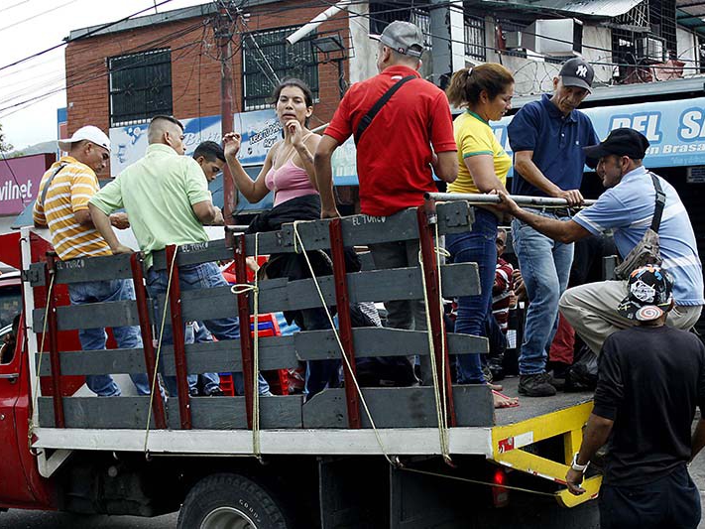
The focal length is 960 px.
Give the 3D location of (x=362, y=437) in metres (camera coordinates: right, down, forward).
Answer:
(0.04, 0.74, 4.10)

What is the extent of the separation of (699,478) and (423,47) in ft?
16.6

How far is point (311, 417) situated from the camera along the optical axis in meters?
4.31

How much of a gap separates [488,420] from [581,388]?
4.76 ft

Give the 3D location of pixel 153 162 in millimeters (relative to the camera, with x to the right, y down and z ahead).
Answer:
(-1113, -570, 5367)

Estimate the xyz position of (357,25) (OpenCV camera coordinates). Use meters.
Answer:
(0.09, -4.49, 18.03)

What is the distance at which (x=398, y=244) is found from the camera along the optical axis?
424 centimetres

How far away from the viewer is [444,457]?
384 centimetres

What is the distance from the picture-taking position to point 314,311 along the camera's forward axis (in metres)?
4.52

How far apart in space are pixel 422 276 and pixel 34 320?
2.57 meters

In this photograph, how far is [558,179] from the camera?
5.57 m

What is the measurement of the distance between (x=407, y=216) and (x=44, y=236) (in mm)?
2642

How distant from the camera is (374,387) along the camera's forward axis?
170 inches

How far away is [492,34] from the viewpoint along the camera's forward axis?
63.9ft

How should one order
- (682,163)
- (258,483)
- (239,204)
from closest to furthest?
(258,483) → (682,163) → (239,204)

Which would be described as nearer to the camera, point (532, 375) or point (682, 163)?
point (532, 375)

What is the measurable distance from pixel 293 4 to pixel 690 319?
15368mm

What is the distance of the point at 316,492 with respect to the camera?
464 cm

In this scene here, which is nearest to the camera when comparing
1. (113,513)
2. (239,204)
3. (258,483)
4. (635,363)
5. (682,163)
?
(635,363)

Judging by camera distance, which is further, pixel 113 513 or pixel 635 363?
pixel 113 513

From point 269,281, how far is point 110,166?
58.4 feet

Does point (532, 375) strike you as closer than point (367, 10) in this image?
Yes

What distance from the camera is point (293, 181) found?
16.5 ft
